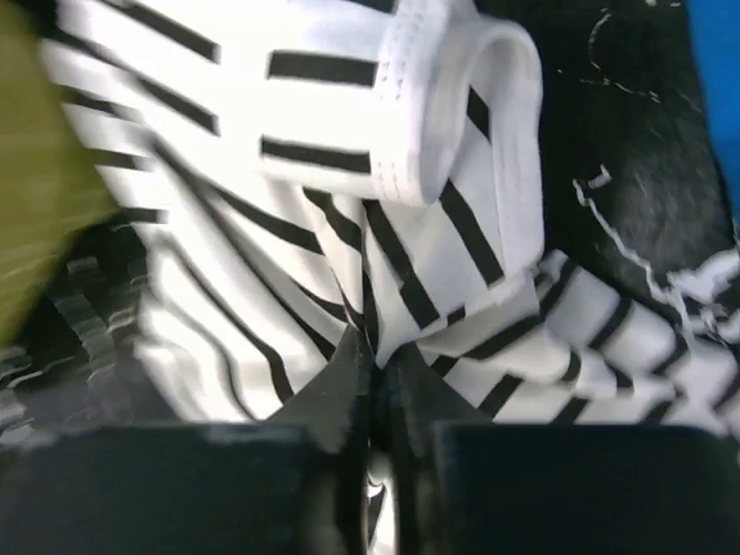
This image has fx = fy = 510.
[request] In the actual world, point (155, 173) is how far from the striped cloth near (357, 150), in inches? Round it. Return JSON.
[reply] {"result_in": 4}
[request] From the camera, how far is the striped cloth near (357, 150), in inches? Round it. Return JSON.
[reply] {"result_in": 4}
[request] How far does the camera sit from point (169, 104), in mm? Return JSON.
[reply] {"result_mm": 137}
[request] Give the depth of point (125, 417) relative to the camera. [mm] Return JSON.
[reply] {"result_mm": 238}
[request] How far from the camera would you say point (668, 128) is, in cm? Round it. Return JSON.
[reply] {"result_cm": 14}
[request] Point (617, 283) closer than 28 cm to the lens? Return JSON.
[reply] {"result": true}
